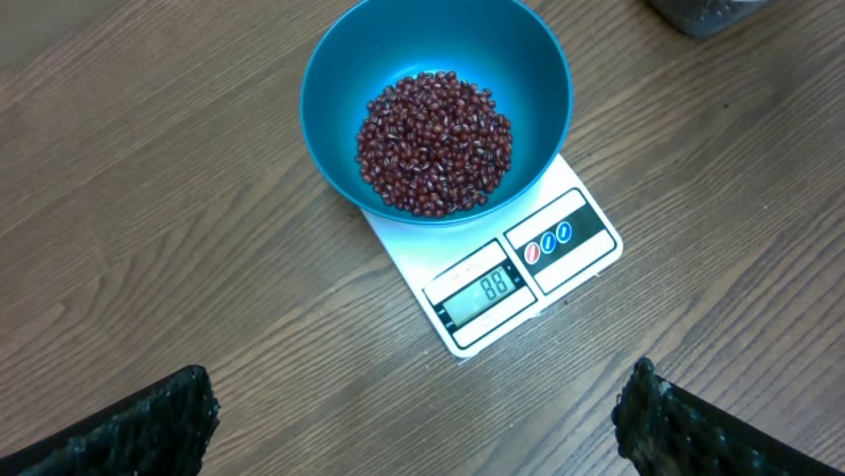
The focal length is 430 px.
1. Tell me the gap between the fingertips and the red button. Say it as you would aloud.
two hundred forty millimetres
2. What's the remaining forward stroke to the scale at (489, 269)? Say it as you would aloud.
two hundred five millimetres
3. how far r the fingers from the blue bowl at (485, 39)
Say it as you would aloud.
two hundred seventy-six millimetres
4. Determine the left-right offset of the scale from the fingertips. Say it as you would aloud.
right by forty-eight millimetres
